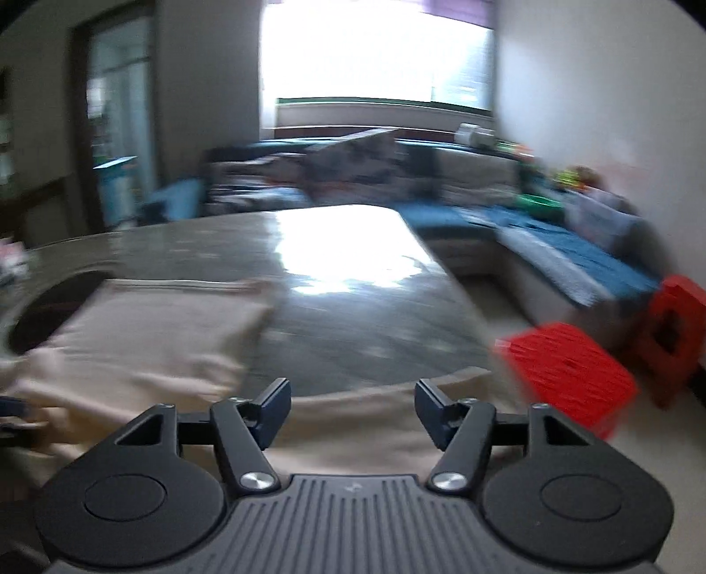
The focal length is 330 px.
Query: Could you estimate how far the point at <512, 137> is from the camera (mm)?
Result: 2297 mm
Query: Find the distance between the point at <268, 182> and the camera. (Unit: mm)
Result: 1769 mm
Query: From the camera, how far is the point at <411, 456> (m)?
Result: 0.198 m
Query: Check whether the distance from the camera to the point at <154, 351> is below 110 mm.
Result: nope
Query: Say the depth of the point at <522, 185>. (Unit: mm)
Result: 2039 mm
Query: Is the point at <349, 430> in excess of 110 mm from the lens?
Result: yep
